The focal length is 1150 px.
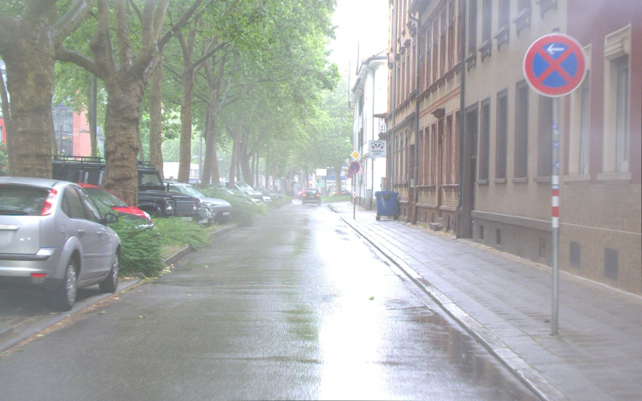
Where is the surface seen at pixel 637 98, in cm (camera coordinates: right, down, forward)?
(439, -134, 1580)

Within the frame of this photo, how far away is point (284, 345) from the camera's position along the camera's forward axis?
10.4 m

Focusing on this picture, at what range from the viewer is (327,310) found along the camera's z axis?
13.6 meters

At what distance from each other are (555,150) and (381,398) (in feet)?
44.3

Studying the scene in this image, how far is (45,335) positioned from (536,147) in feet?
47.2

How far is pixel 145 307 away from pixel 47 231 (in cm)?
159

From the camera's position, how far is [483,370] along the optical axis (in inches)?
425

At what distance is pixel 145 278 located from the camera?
1757cm

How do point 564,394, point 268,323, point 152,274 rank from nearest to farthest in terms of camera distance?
point 564,394
point 268,323
point 152,274

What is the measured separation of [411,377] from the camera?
883 cm

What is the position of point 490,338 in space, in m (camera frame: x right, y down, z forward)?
(1.66, 1.36, 11.05)

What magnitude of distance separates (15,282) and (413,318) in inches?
176

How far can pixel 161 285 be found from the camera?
649 inches

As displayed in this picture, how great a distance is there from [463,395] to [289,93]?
173 feet

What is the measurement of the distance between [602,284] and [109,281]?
6784mm

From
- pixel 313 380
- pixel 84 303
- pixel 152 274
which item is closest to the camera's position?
pixel 313 380

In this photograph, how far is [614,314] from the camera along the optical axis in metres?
12.6

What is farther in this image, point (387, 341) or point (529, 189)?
point (529, 189)

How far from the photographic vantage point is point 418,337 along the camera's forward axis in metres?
11.2

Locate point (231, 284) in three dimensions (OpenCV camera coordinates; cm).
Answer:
(-126, 127, 1657)

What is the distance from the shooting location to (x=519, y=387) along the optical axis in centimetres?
859

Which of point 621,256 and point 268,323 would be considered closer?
point 268,323
